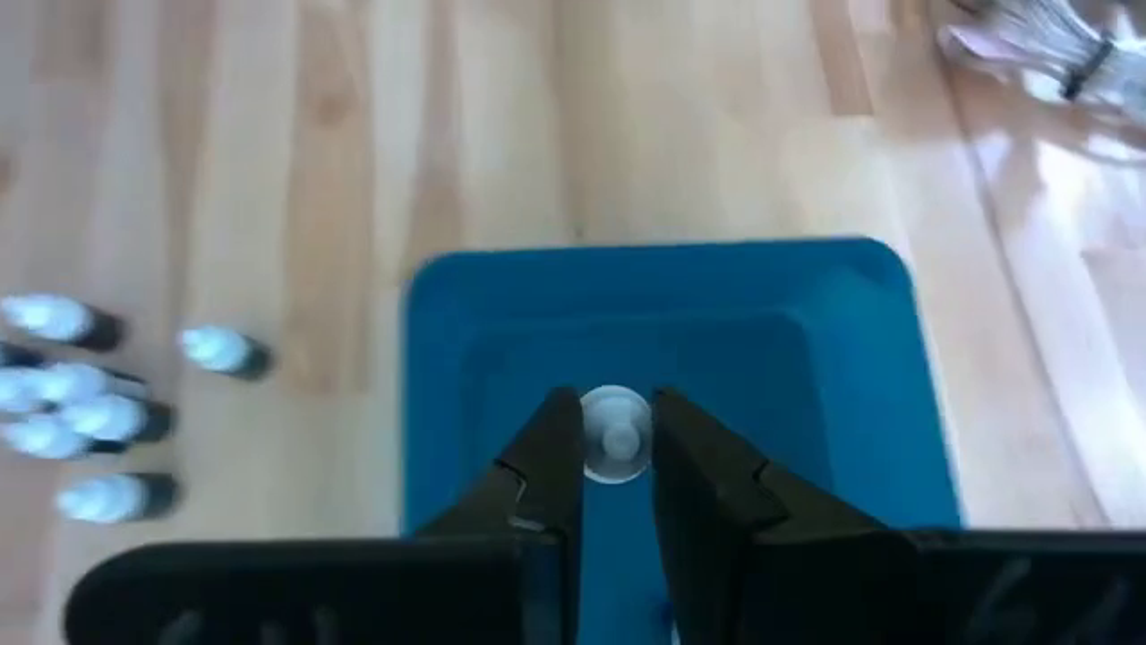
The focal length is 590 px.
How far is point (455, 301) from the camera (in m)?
0.238
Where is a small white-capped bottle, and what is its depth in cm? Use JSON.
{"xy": [133, 495], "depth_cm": 22.1}
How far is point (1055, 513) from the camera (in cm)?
25.6
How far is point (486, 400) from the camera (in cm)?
26.0
